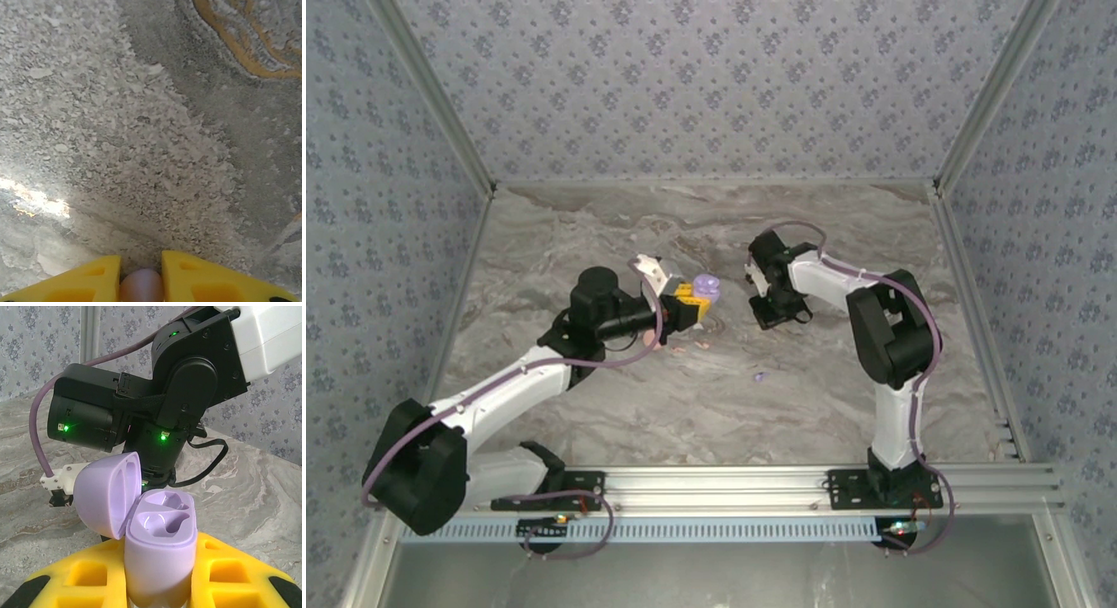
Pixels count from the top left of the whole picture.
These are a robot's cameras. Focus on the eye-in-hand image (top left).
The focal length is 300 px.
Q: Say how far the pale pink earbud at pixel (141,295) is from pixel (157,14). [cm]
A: ~7.4 centimeters
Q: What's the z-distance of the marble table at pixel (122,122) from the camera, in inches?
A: It's about 3.1 inches away.
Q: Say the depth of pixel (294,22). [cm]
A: That's 7.1 centimeters.
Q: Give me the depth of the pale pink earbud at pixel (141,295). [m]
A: Looks like 0.084 meters.
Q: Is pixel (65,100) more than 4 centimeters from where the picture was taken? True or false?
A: True
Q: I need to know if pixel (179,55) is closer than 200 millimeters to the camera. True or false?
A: True
